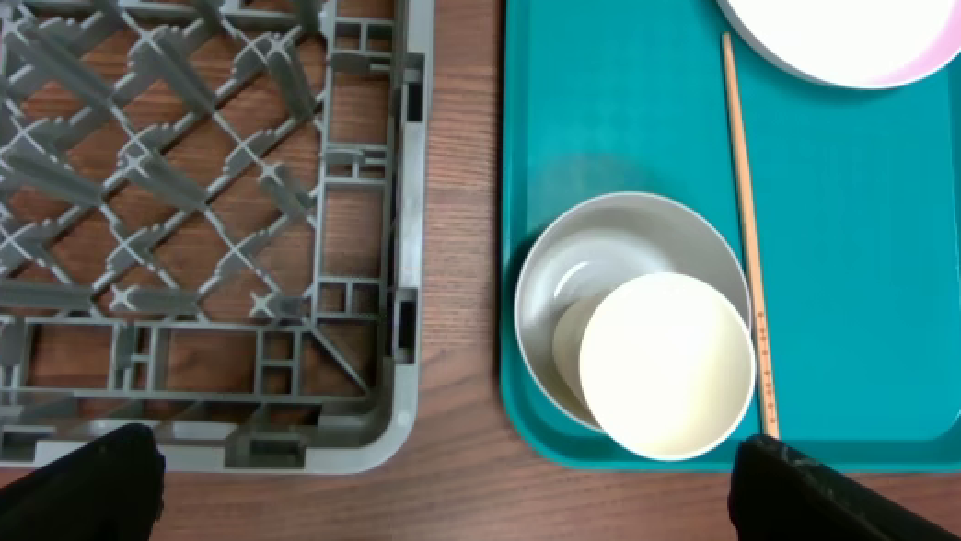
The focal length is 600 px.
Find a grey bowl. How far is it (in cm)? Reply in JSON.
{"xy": [628, 234], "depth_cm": 32.4}
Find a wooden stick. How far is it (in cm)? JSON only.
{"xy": [728, 43], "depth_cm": 35.9}
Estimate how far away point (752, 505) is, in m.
0.090
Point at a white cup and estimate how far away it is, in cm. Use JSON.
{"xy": [654, 348], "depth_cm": 24.8}
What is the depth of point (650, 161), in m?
0.350
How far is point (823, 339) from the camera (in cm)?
34.9
